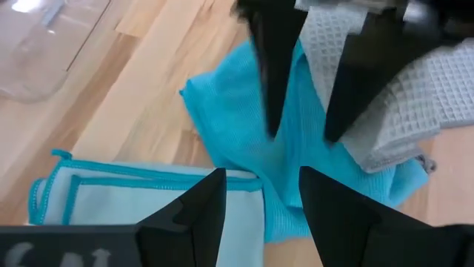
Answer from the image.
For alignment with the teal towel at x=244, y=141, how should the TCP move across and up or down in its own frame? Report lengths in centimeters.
0.6 cm left and 2.3 cm down
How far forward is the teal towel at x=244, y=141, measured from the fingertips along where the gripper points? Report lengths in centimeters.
10.5 cm
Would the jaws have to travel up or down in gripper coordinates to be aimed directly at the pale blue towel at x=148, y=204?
down
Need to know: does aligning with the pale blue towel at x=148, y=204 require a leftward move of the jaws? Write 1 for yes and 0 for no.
1
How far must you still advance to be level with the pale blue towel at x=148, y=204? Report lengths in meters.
0.071 m
